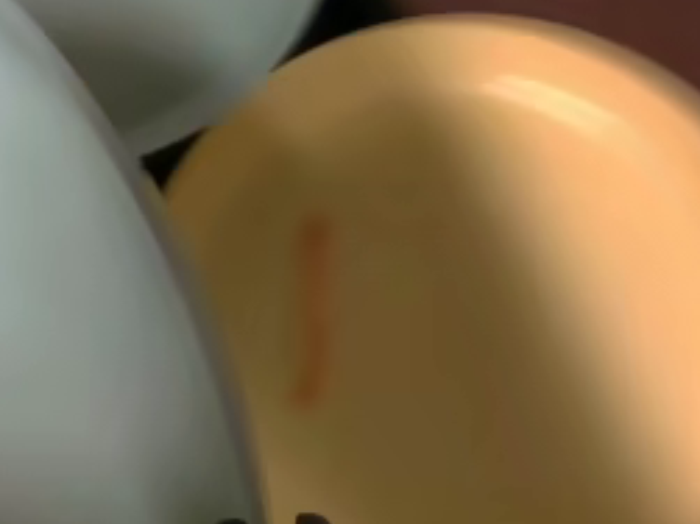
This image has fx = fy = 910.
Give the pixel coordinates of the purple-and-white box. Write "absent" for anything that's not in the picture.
absent
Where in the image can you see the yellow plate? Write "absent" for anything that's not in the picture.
x=520, y=358
